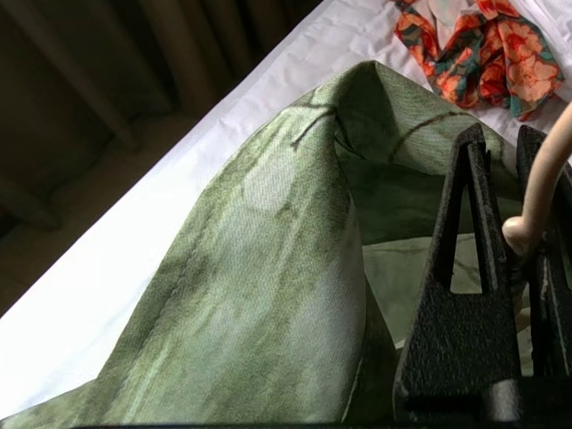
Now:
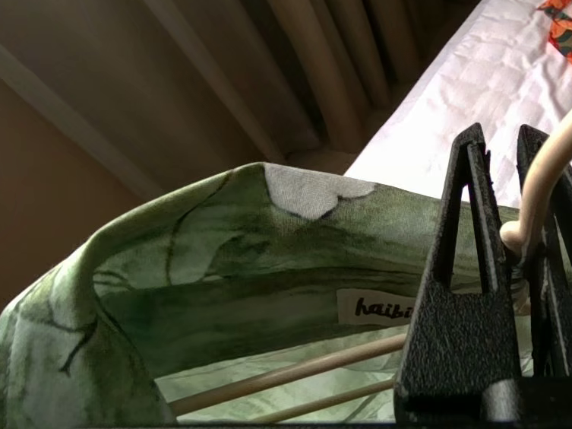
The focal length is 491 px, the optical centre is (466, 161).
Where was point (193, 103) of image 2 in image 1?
[11, 51]
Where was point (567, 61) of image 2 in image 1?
[409, 53]
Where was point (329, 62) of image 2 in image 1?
[182, 25]
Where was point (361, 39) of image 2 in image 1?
[222, 4]
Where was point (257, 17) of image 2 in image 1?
out of view
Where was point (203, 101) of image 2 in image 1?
[26, 51]
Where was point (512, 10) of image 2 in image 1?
out of view
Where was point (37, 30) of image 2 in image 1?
out of view
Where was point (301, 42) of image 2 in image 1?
out of view
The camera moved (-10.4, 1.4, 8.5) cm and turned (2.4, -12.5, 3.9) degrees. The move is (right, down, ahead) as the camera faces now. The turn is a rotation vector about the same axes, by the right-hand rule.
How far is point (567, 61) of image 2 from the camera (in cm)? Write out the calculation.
In image 1: (409, 53)
Lens distortion: small
Without the rotation = (409, 53) rotated by (-2.4, 12.5, -3.9) degrees = (510, 75)
Disparity in x = 510 - 567 = -57 px
Pixels from centre = 510 - 466 = 44 px
Depth = (focal length × move right - pixels from centre × move ahead) / disparity = (491 × (-10.4) - 44 × 8.5) / (-57) = (-5106.4 - 374) / (-57) = -5480.4 / (-57) = 96.1 cm
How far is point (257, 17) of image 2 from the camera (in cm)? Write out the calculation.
In image 1: out of view, so can't triangulate
Depth by eye ≈ 155.2 cm
